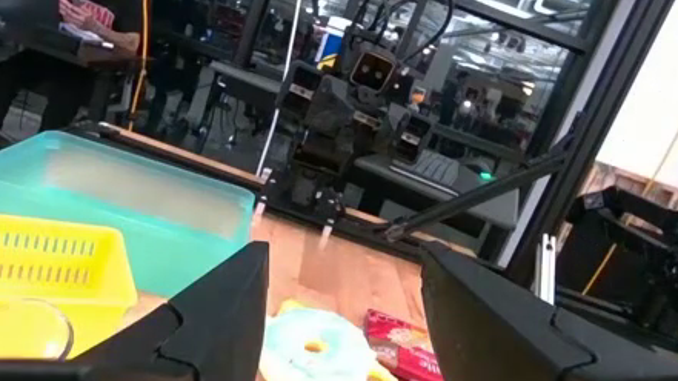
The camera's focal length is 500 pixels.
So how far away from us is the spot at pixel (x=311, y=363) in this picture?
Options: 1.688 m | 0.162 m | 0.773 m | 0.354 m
0.354 m
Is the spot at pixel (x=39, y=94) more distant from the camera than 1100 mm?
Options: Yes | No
Yes
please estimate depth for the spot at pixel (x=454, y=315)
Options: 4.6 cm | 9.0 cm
9.0 cm
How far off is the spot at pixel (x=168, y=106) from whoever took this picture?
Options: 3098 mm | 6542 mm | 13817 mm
3098 mm
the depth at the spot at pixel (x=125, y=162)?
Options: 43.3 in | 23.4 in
23.4 in
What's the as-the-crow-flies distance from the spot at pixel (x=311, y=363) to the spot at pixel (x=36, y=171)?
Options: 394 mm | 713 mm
394 mm
